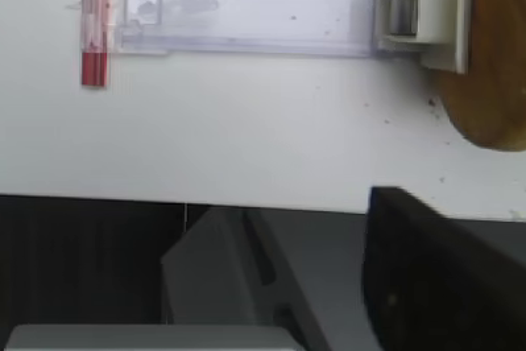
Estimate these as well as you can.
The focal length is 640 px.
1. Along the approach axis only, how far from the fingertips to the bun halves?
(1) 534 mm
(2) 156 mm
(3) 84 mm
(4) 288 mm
3
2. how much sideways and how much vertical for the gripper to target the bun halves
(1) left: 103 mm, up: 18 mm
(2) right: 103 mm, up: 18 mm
2
